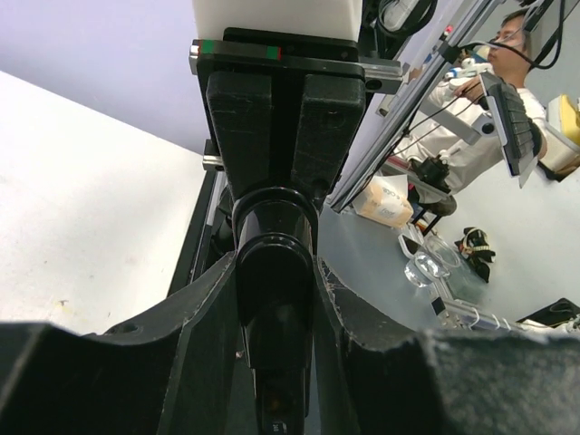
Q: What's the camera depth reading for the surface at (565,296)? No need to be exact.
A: About 224 cm.
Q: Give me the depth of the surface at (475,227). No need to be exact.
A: The depth is 292 cm.
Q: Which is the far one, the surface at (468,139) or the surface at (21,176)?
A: The surface at (468,139) is further.
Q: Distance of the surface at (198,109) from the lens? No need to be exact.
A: 73 cm or so.
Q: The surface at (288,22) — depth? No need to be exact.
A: Roughly 12 cm from the viewpoint.
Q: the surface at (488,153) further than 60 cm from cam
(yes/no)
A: Yes.
